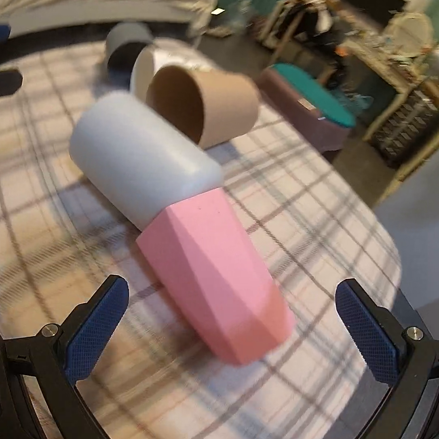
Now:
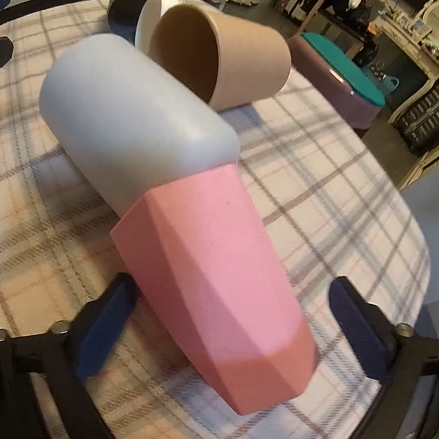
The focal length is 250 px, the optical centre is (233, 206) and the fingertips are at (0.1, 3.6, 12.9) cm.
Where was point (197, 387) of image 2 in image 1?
[204, 360]
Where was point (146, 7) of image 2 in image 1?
[139, 60]
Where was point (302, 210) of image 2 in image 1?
[275, 223]
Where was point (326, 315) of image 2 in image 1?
[303, 303]
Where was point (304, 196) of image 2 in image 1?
[277, 211]
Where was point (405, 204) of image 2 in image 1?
[370, 212]
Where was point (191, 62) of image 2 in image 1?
[182, 110]
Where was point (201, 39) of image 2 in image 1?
[189, 94]
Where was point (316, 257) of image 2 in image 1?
[290, 257]
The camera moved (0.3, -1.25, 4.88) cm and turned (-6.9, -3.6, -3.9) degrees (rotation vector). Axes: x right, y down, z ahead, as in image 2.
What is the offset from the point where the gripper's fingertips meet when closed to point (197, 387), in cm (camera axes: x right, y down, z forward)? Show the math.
Same point in image 1: (204, 360)
Lens distortion: too large to triangulate
Depth ≈ 10.5 cm
Right of the camera ≈ -1.9 cm
Down from the camera ≈ 9.5 cm
From the fingertips = (right, down, depth) − fingertips = (-1.9, 9.5, 10.5) − (0.1, 3.6, 12.9) = (-2.0, 5.9, -2.4) cm
Is that point where the fingertips would close? no
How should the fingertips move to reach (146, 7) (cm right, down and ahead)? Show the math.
Same point in image 1: (139, 60)
Lens distortion: too large to triangulate
Depth ≈ 17.2 cm
Right of the camera ≈ -8.3 cm
Down from the camera ≈ -19.1 cm
From the fingertips = (right, down, depth) − fingertips = (-8.3, -19.1, 17.2) − (0.1, 3.6, 12.9) = (-8.4, -22.7, 4.3) cm
Is that point where the fingertips would close? no
